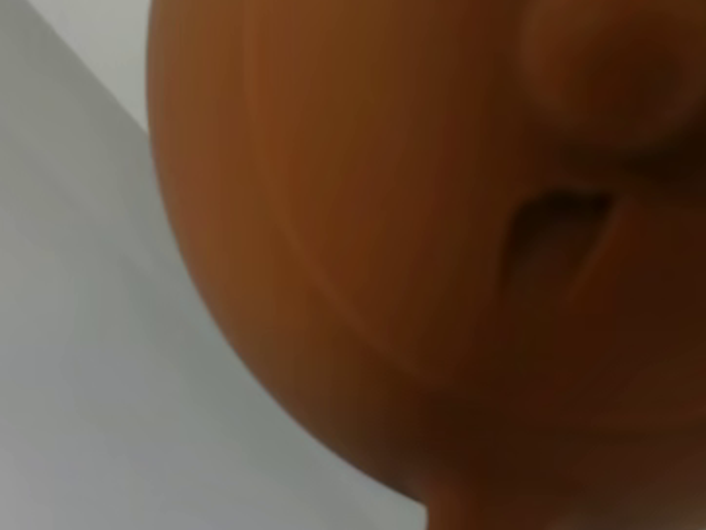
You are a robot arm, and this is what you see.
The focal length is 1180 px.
From the viewpoint of this shot, is the spot at pixel (326, 480) under 38 inches away? (Y/N)

Y.

The spot at pixel (326, 480) is how far from the spot at pixel (170, 417), in inches?

About 2.3 inches.

Length of the straight line joining the spot at pixel (75, 505) and the spot at pixel (277, 429), in inches?

About 2.8 inches.

